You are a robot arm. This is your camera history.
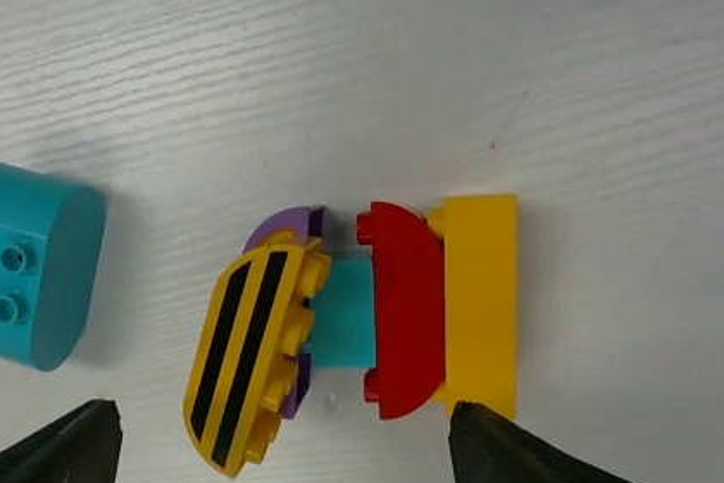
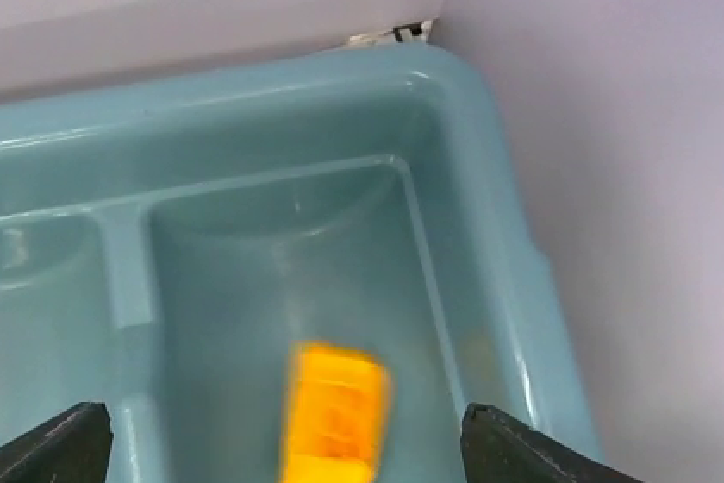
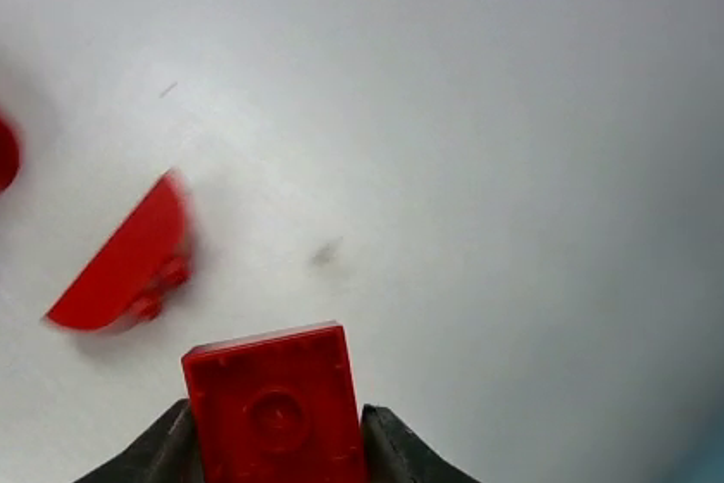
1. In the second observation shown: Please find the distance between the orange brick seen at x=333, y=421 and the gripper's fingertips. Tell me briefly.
127 millimetres in a straight line.
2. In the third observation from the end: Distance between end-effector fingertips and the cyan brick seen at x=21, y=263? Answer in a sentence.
I'd put it at 103 millimetres.
